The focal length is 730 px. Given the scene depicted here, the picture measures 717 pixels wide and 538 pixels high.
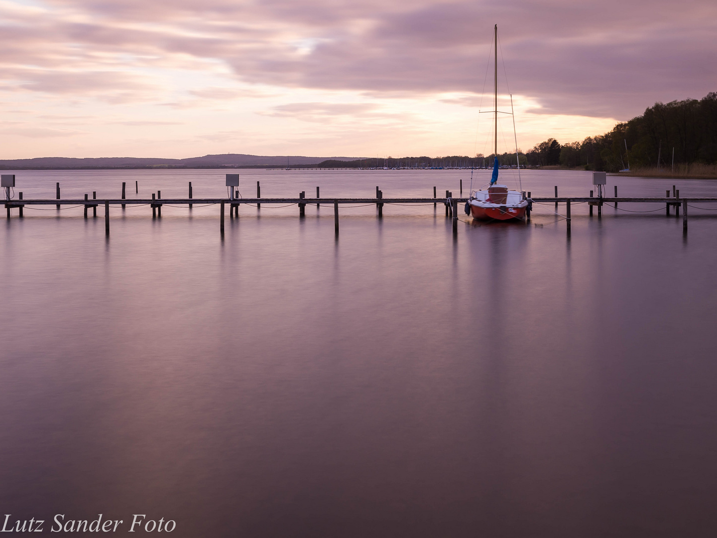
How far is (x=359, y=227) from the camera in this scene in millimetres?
34094

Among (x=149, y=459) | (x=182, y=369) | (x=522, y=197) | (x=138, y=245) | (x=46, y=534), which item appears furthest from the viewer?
(x=522, y=197)

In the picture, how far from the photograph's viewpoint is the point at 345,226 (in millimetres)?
34287

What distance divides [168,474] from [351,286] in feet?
37.7

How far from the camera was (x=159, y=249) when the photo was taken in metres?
25.5

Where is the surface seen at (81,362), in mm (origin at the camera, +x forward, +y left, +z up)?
(10311, 3911, -1325)

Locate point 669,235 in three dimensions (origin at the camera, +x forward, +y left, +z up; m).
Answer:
(29.51, -12.64, 1.37)

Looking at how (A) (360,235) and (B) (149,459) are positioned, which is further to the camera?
(A) (360,235)

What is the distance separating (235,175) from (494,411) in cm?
3179

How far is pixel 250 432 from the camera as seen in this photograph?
7.42 m

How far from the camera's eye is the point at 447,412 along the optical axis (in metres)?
8.06

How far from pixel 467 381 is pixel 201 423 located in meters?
3.52

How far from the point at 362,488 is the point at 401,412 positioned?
203 centimetres

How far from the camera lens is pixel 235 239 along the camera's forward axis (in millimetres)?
28553

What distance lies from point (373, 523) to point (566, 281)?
13764mm

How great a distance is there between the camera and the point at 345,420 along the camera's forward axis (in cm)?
778

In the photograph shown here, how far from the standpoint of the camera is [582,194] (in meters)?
75.3

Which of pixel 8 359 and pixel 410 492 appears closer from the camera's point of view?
pixel 410 492

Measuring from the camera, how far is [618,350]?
10916mm

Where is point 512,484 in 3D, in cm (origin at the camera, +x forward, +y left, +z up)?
(617, -130, -183)

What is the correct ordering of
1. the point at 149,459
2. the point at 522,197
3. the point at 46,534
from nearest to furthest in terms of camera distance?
the point at 46,534
the point at 149,459
the point at 522,197

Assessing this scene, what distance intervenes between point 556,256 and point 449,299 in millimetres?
8226

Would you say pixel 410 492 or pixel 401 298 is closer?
pixel 410 492
